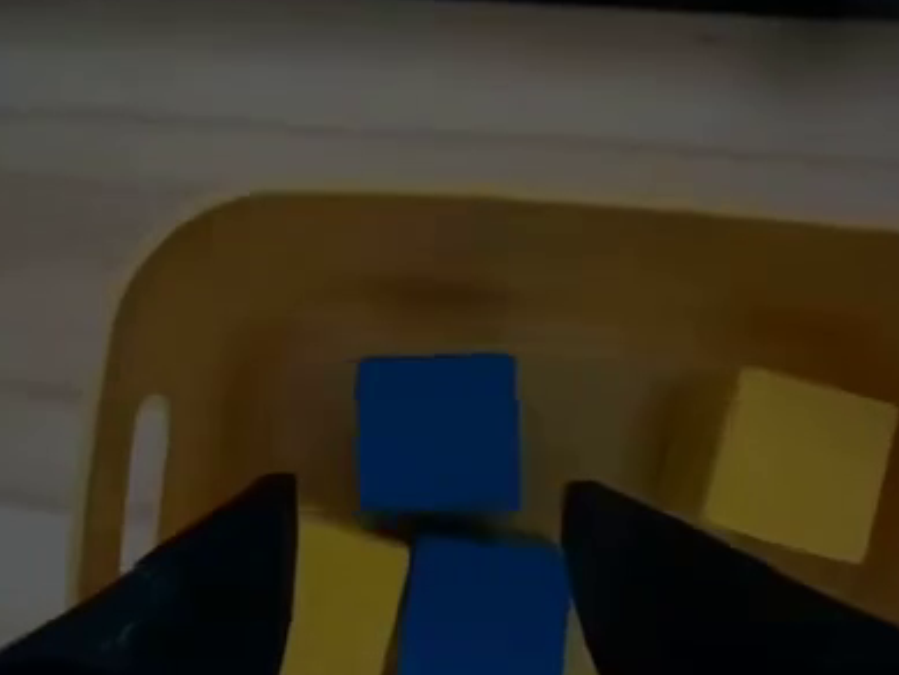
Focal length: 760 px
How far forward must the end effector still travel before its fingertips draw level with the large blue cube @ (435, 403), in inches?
1.4
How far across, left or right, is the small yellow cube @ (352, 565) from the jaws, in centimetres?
left: 1.3
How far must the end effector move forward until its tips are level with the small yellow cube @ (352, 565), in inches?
0.9
